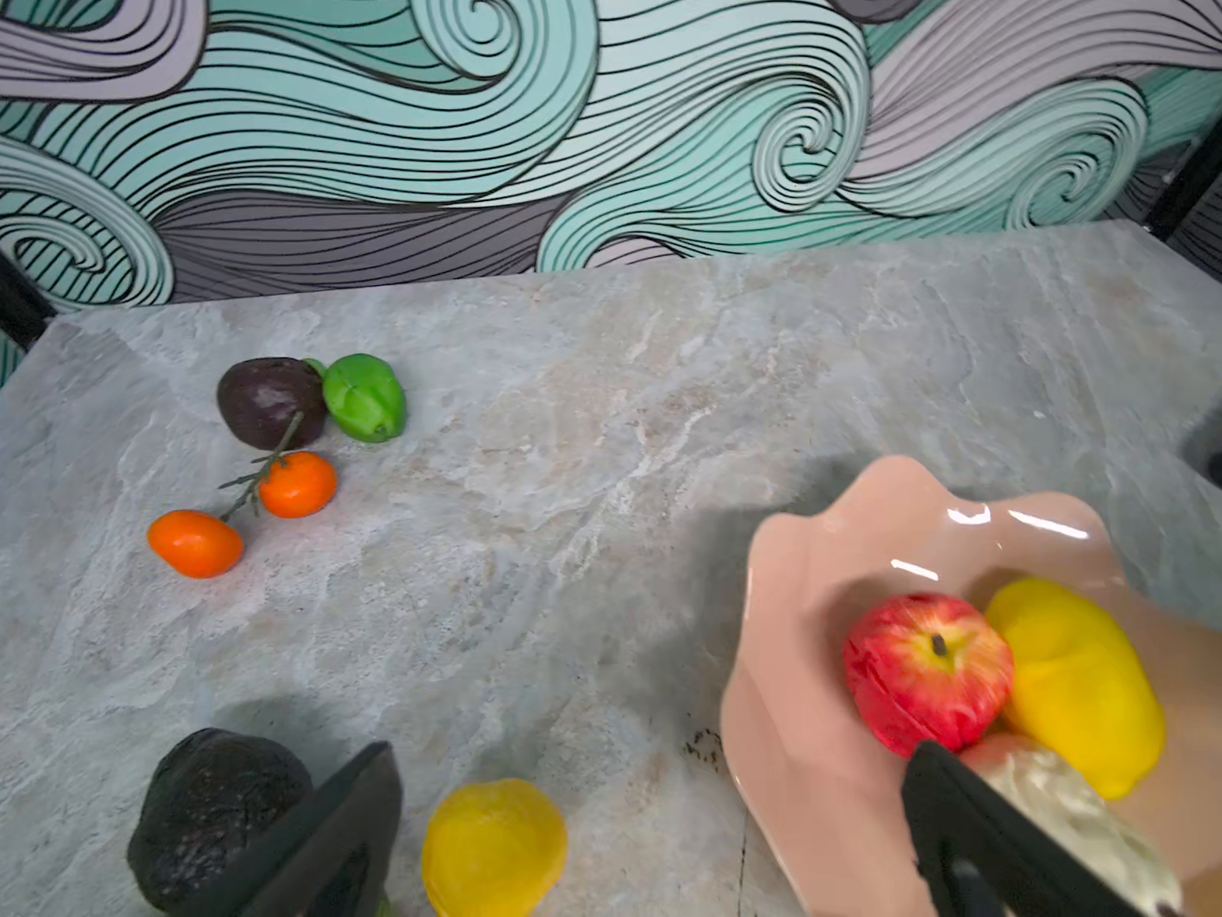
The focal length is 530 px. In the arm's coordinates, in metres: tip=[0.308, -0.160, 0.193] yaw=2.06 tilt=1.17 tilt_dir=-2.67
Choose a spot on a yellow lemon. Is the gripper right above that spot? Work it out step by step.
Yellow lemon: pixel (498, 834)
Where the gripper would land: (633, 873)
Offset right in the picture: about -0.052 m
Offset up in the picture: about 0.008 m
Picture right, in the arm's axes = (cos(yaw), sin(yaw)) = (cos(2.06), sin(2.06)) = (-0.470, 0.883)
Picture up, in the arm's axes = (-sin(yaw), cos(yaw)) = (-0.883, -0.470)
Move = offset right * picture right + offset up * picture up = -0.052 * (-0.470, 0.883) + 0.008 * (-0.883, -0.470) = (0.017, -0.050) m
New position = tip + move = (0.308, -0.160) + (0.017, -0.050) = (0.325, -0.210) m
Distance to move = sqrt(0.017^2 + (-0.050)^2) = 0.053 m
Lined up (within 0.02 m)? 0.053 >= 0.02, so no
